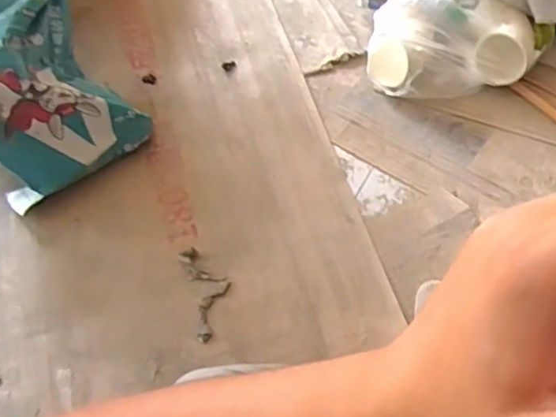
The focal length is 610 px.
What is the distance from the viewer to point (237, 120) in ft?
4.481

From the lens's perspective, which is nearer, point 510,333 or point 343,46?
point 510,333

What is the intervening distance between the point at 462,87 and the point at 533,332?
1308 millimetres

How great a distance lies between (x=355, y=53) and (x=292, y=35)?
0.539 feet

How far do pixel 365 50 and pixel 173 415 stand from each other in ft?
4.287

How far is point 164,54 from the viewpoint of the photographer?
149.3 centimetres

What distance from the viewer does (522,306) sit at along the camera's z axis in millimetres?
158

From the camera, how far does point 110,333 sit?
3.707 feet

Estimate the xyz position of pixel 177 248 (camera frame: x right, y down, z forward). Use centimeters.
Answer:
(-18.3, 7.8, 117.3)

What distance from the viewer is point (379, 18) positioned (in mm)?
1394

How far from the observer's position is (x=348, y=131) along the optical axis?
133.6 cm

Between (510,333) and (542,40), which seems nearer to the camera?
(510,333)

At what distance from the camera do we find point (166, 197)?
1.267m

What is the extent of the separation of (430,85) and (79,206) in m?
0.790

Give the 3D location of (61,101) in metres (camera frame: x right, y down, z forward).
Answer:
(-0.381, -0.189, 1.164)

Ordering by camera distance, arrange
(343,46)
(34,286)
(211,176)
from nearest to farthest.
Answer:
(34,286), (211,176), (343,46)

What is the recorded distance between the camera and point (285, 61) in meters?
1.473

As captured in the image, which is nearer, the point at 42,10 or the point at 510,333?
the point at 510,333

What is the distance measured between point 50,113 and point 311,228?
519 mm

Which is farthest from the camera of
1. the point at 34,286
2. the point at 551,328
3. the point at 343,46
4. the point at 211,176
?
the point at 343,46

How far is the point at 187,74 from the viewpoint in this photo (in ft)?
4.757

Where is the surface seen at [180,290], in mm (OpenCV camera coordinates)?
(-173, 151, 1131)

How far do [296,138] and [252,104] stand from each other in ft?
0.463
